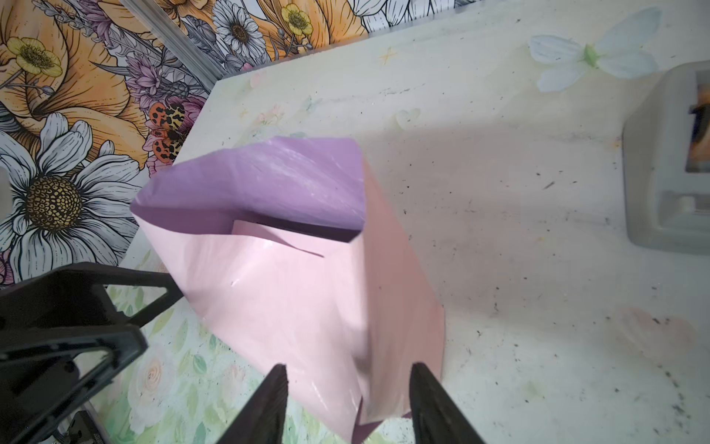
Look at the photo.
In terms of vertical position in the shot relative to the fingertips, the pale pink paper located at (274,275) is further up.
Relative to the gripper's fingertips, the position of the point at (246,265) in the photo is higher.
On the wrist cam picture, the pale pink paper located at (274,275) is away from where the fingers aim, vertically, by 1.4 cm up.
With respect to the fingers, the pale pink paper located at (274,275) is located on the left.
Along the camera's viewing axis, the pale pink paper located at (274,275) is 12.7 cm out.
